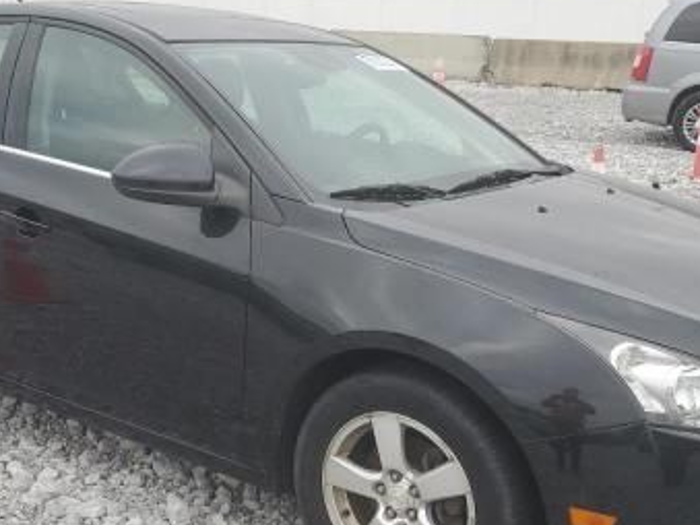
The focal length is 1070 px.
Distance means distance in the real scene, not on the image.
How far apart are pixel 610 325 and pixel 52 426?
7.84ft

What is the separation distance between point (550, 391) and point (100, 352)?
1.53 m

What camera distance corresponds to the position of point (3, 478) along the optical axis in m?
3.69

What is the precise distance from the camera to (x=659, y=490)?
2.52 metres

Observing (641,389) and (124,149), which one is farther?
(124,149)

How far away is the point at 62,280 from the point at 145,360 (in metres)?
0.41

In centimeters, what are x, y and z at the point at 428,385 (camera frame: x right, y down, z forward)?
(20, 32, 275)

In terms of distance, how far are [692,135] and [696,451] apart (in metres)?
10.0

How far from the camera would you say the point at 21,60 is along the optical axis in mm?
3750

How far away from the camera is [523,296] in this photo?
2704 mm

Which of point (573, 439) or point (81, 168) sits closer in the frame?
point (573, 439)

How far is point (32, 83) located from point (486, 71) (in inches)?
661

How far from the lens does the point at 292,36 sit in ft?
13.3

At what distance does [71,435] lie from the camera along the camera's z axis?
4.04m

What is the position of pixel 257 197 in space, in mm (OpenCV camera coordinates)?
(-269, -186, 3095)

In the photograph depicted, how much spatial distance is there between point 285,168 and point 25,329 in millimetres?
1126

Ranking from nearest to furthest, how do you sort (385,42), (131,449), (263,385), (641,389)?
1. (641,389)
2. (263,385)
3. (131,449)
4. (385,42)

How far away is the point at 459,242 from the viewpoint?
291 centimetres

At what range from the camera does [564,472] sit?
2.57 metres

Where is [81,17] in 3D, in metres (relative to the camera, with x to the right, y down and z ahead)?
(-0.92, -0.84, 3.70)

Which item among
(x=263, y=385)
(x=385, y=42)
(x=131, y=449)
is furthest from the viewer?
(x=385, y=42)

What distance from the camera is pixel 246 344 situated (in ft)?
10.0

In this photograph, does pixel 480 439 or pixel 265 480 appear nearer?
pixel 480 439
